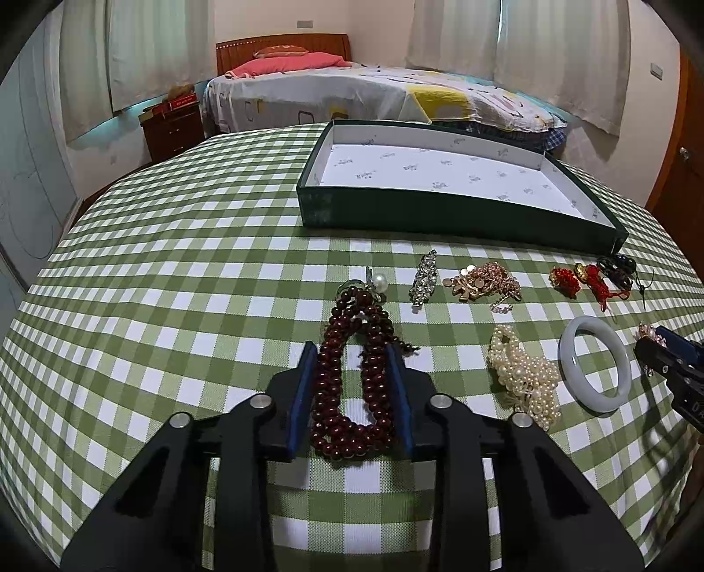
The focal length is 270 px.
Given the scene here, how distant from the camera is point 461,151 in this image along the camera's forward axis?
1.078 feet

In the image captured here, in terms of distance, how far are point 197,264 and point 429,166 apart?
264 mm

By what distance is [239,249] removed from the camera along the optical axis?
185mm

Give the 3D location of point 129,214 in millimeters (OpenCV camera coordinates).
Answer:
(-270, -84, 238)

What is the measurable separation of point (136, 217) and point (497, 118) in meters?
0.960

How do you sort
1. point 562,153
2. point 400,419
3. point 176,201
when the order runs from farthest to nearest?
point 562,153, point 176,201, point 400,419

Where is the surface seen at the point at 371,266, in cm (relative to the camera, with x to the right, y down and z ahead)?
(1.2, -1.1, 17.3)

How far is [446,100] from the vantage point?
51.2cm

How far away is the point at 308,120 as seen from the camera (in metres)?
0.745

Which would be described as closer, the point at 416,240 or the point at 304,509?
the point at 304,509

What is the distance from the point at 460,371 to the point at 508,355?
31 mm

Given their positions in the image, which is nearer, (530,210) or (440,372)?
(440,372)

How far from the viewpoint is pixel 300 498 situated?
83 mm

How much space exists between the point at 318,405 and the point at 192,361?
0.245ft

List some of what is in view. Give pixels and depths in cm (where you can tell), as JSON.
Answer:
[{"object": "dark-red wooden bead necklace", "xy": [352, 374]}, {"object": "green-and-white checked cloth", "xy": [176, 273], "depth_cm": 16.8}, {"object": "pearl ring", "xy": [379, 282]}]

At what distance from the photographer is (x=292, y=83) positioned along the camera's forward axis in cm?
73.1

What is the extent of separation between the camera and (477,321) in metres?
0.144

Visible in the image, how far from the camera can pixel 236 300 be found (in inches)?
6.03
